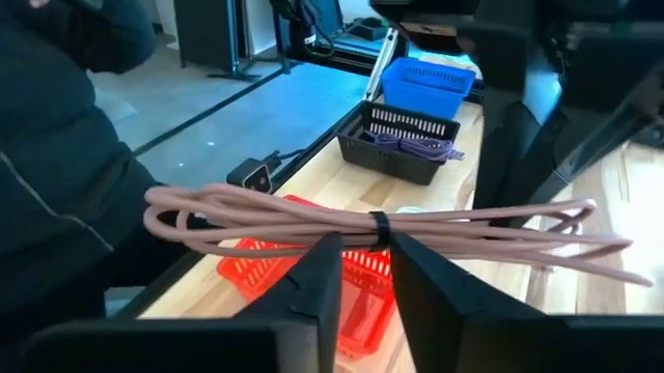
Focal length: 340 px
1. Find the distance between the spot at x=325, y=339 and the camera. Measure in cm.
6.8 centimeters
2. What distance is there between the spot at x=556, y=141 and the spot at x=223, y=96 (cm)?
257.6 centimeters
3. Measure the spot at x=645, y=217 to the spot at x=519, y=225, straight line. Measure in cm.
43.8 centimeters
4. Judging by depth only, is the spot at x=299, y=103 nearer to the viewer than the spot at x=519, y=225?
no
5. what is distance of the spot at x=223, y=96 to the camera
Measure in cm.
243.7 centimeters
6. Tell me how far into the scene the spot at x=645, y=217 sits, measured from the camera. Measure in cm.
42.2 centimeters
